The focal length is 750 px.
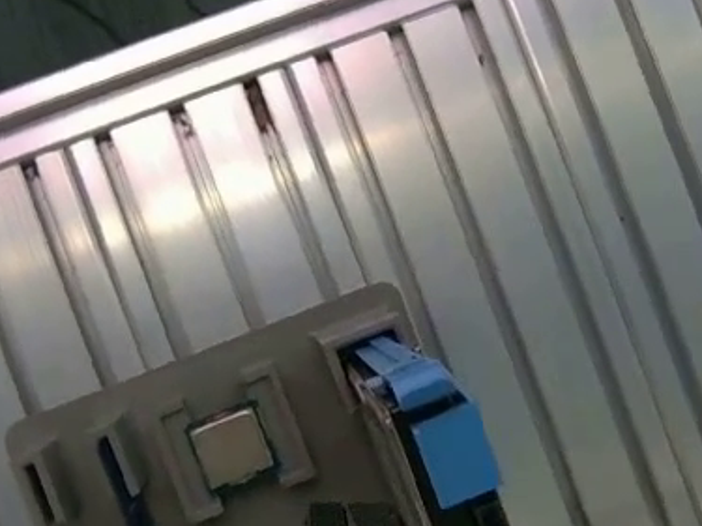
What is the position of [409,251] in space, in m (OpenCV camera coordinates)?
(0.029, -0.006, 0.383)

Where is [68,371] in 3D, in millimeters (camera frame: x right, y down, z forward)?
(-142, 55, 364)

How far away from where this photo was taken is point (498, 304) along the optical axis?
392mm

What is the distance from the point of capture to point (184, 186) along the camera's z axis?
0.372 meters

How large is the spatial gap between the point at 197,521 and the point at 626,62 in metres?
0.319

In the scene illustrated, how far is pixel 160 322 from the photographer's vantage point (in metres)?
0.369

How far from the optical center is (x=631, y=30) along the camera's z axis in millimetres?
402

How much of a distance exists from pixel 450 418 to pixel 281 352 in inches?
6.20

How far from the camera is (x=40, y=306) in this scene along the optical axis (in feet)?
1.191

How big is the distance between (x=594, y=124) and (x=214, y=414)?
246 mm

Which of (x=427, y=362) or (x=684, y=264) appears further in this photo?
(x=684, y=264)

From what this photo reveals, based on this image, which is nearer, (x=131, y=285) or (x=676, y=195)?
(x=131, y=285)

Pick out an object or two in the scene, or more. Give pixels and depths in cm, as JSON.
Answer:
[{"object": "disk", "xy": [401, 412], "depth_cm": 22.2}]

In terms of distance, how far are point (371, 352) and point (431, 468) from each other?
0.089 meters

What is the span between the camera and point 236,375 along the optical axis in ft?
1.187

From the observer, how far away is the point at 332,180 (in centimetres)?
38.0

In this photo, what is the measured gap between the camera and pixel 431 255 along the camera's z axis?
385mm

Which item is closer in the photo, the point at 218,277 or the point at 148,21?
the point at 218,277
